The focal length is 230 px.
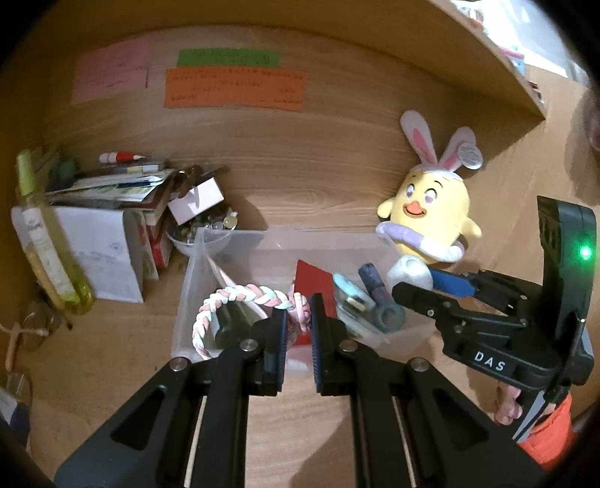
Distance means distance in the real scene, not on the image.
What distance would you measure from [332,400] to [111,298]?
0.304m

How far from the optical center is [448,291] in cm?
17.1

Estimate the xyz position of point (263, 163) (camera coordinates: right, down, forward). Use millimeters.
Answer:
(-59, -127, 347)

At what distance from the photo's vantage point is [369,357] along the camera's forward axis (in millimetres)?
72

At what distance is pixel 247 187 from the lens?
36.4cm

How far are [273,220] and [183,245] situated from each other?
0.178 metres

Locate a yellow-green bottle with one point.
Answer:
[48, 244]

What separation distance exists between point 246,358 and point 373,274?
0.274 m

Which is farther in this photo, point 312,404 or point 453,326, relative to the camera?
point 312,404

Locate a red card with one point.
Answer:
[315,280]

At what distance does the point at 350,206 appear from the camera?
443mm

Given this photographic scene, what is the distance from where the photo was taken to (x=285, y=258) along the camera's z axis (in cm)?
30.8

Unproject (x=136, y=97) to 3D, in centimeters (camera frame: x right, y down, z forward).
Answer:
(-23.7, -21.0, 21.9)

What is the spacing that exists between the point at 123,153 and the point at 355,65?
382 millimetres

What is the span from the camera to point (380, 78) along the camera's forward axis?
0.295 m

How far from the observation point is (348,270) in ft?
1.147

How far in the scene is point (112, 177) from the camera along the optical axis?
0.205 metres

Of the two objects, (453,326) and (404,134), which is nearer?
(453,326)

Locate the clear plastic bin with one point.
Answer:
(262, 244)

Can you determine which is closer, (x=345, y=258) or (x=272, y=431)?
(x=272, y=431)
